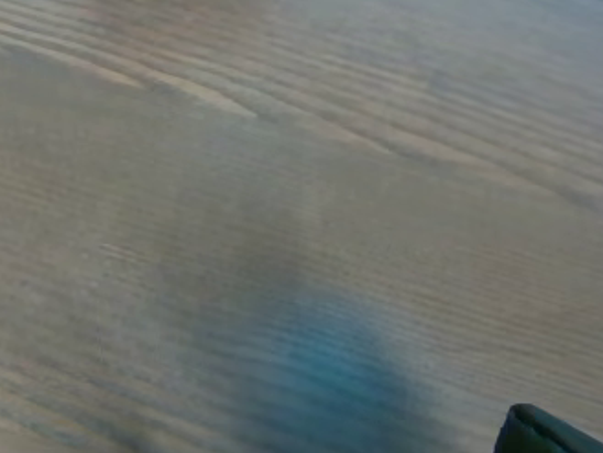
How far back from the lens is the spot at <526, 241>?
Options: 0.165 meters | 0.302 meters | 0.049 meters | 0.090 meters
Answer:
0.302 meters
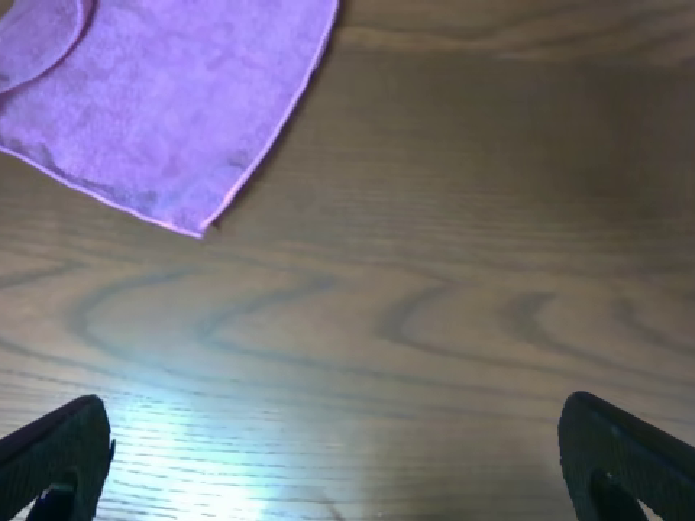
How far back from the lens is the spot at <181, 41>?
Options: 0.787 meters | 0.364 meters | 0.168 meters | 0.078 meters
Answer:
0.364 meters
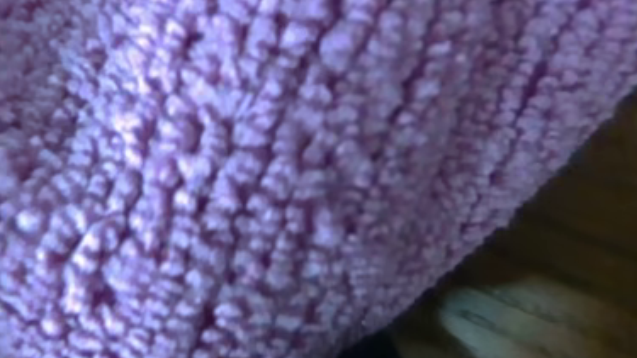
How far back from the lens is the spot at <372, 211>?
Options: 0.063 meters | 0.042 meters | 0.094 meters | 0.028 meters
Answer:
0.063 meters
